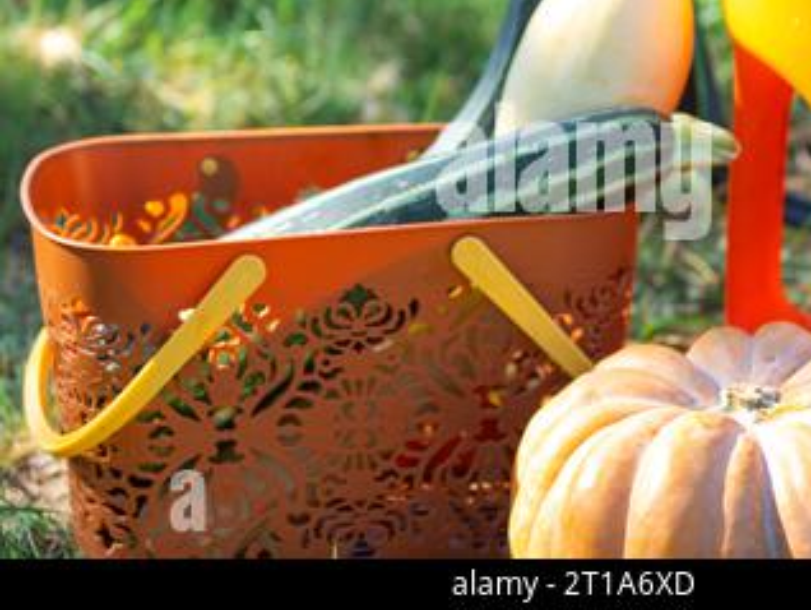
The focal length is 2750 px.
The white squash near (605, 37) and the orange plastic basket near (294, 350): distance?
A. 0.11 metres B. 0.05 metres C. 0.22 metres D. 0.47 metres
C.
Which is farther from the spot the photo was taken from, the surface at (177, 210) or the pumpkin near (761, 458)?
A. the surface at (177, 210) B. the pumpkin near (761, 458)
A.
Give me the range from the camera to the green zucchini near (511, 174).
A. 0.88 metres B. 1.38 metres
B.
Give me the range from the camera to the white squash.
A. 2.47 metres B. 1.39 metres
B.
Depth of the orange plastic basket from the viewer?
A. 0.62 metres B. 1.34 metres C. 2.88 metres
B.
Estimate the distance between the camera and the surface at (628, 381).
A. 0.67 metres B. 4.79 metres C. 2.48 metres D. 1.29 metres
D.
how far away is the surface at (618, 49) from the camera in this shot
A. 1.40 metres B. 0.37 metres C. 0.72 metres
A.
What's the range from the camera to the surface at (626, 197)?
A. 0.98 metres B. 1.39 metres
B.
